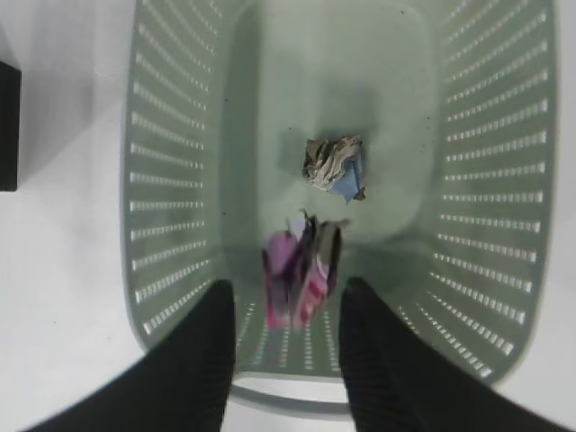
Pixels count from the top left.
Q1. If you stretched a string from pixel <197, 21> straight to pixel <417, 318>, how long would it be, in cm?
A1. 18.3 cm

Q2. How much farther than pixel <172, 361> is pixel <30, 390> from the camera, in cm?
A2. 17.2 cm

Q3. the camera and pixel <326, 78> more than 20 cm apart?
A3. yes

Q4. Checking: how far is pixel <199, 278> from my camera right now, in cm?
A4. 22.6 cm

